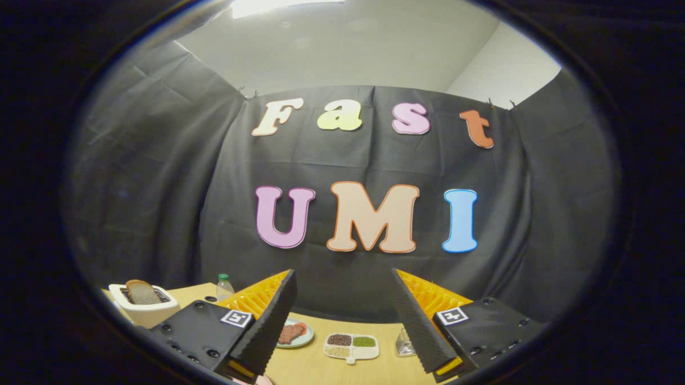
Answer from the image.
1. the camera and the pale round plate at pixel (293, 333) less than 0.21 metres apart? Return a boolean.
false
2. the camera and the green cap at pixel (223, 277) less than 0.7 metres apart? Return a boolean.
true
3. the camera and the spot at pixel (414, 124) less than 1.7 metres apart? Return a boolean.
true
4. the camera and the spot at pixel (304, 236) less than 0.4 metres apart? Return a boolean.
false
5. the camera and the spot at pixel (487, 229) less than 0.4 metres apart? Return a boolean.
false
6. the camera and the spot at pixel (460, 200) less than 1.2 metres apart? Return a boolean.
true
